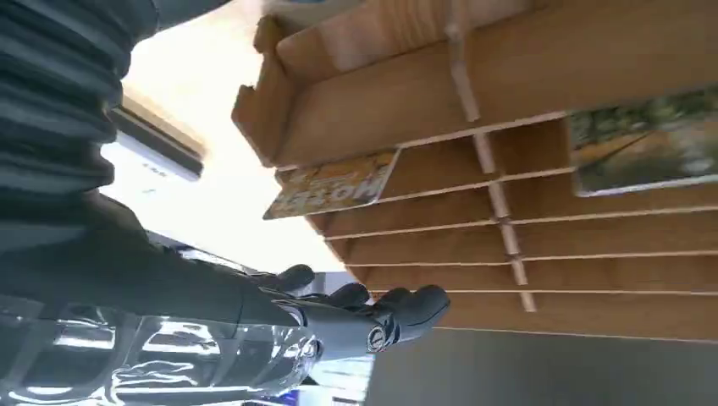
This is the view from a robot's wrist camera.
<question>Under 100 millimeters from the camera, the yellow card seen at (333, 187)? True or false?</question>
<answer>false</answer>
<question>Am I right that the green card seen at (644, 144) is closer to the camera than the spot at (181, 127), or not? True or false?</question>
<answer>true</answer>
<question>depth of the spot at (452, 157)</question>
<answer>160 millimeters</answer>
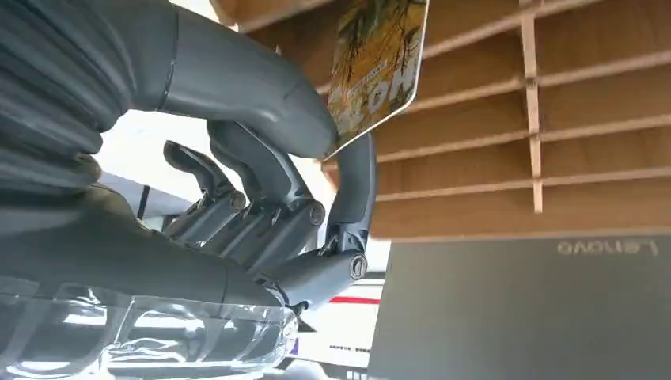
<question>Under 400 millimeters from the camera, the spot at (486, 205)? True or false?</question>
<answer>true</answer>
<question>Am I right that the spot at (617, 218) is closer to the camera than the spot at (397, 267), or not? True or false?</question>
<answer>true</answer>
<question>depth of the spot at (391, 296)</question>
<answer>316 millimeters</answer>
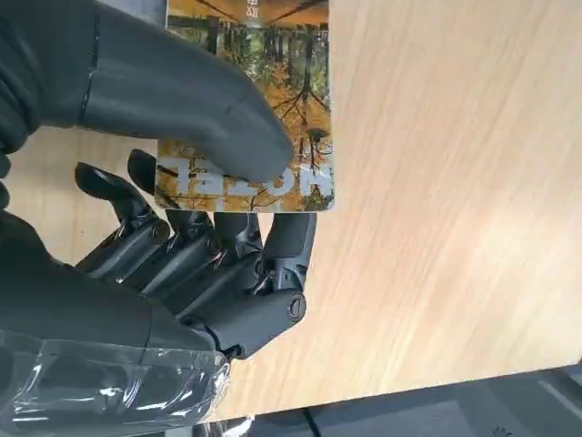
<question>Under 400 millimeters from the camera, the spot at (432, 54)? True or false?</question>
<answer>true</answer>
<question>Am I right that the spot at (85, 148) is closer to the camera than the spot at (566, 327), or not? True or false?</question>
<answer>true</answer>
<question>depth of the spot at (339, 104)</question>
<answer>202 millimeters</answer>
